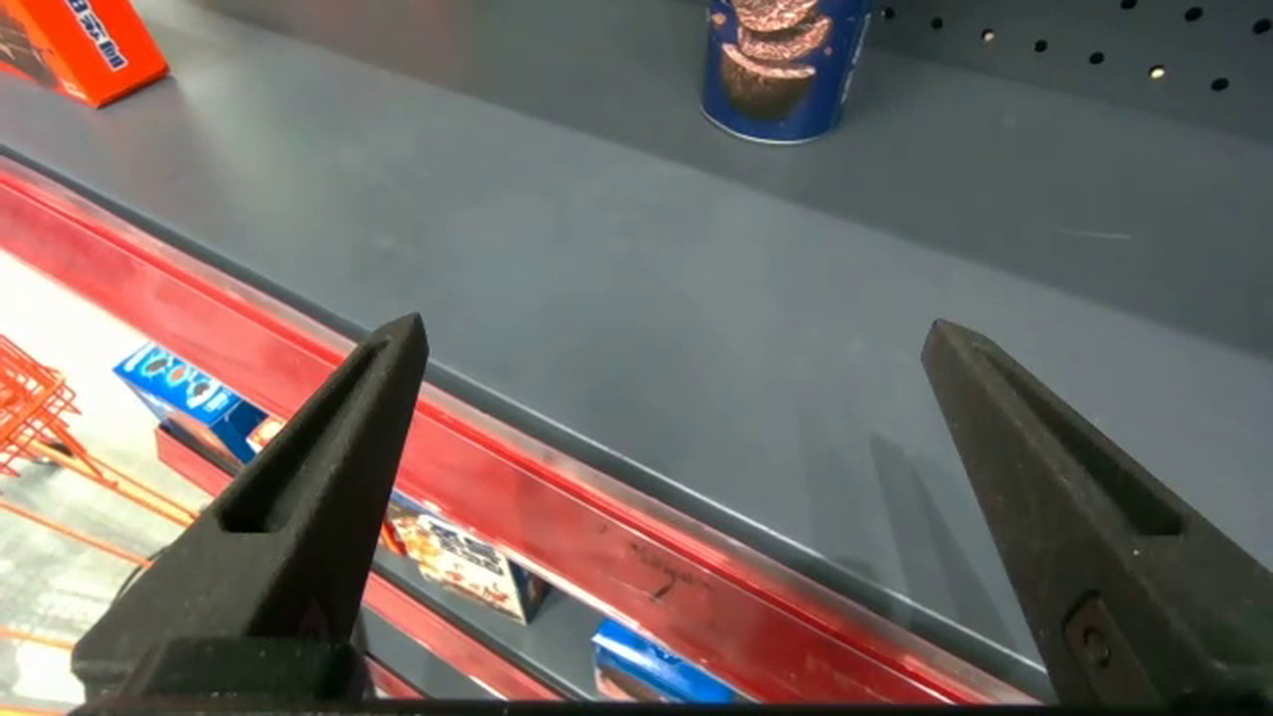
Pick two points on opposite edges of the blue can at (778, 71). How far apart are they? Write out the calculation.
Physical size ≈ 17.1 cm
Opposite edges: (707, 71), (852, 71)
Size in the image = 852 - 707 = 145 px
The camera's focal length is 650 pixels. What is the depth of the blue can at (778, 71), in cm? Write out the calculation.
Depth = focal length * physical size / size in the image = 650 * 17.1 / 145 = 76.7 cm
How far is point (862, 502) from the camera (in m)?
0.49
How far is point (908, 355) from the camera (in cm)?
57.1
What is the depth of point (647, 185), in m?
0.76
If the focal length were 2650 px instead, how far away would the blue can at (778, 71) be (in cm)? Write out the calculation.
Depth = focal length * physical size / size in the image = 2650 * 17.1 / 145 = 312.5 cm
